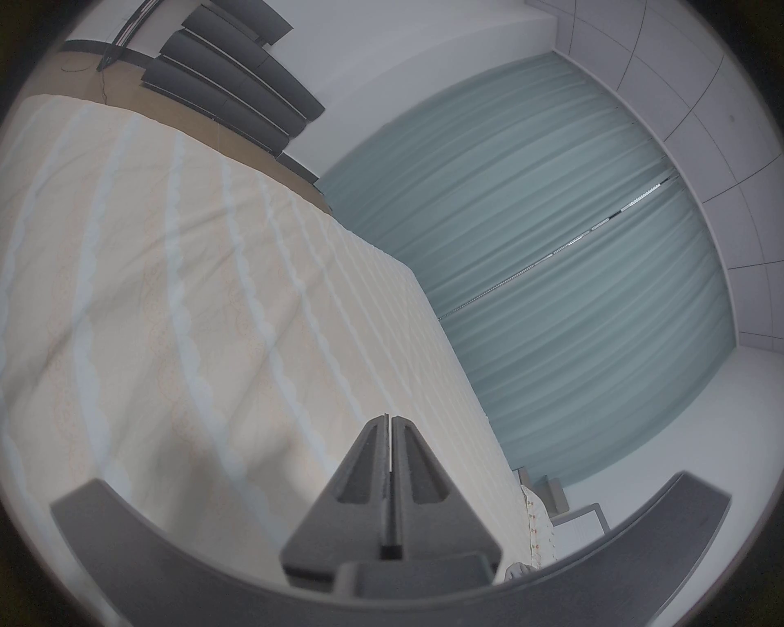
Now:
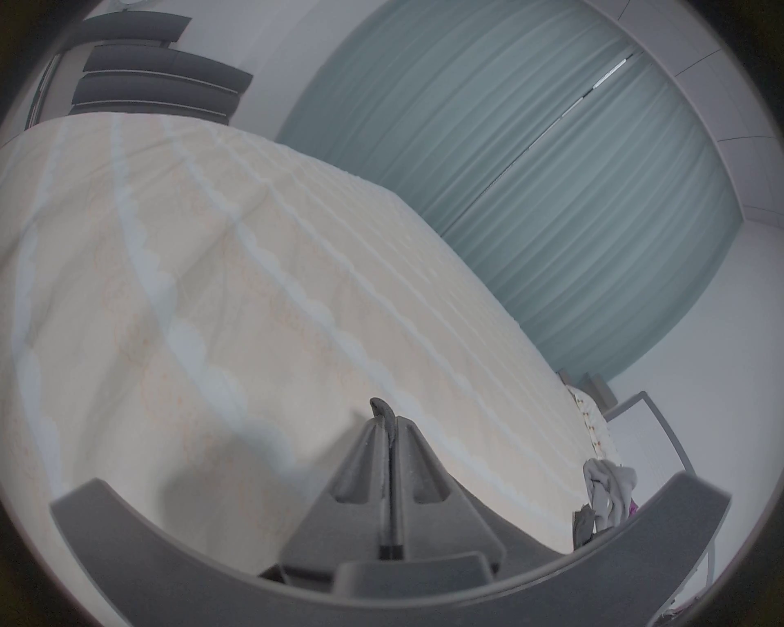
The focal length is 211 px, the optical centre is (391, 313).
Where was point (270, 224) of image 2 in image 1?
[295, 350]
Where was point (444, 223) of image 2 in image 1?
[443, 309]
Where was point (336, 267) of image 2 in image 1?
[337, 394]
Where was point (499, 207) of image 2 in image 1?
[501, 306]
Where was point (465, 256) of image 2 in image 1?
[457, 343]
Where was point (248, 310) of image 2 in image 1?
[273, 443]
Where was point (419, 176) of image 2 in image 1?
[437, 258]
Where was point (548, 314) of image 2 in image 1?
[521, 414]
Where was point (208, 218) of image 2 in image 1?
[249, 345]
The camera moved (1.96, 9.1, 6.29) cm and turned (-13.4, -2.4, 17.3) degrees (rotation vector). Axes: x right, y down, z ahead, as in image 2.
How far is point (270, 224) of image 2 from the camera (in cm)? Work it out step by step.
In image 1: (295, 350)
Lens distortion: too large to triangulate
Depth by eye ≈ 15.6 cm
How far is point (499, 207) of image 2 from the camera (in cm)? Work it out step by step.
In image 1: (501, 306)
Lens distortion: too large to triangulate
Depth by eye ≈ 108.7 cm
